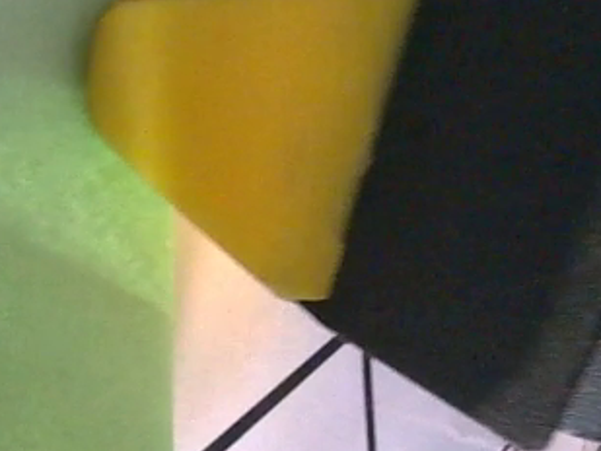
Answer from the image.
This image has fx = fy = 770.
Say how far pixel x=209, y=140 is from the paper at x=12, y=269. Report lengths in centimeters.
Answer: Approximately 2.8 centimeters.
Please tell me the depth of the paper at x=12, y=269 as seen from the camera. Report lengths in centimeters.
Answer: I'd say 8.7 centimeters.
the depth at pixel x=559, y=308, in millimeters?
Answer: Depth: 81 millimeters.
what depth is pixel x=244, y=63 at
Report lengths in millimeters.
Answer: Maybe 80 millimeters.
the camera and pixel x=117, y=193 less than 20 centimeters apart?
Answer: Yes
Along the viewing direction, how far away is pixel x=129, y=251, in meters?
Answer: Somewhere near 0.102 meters.
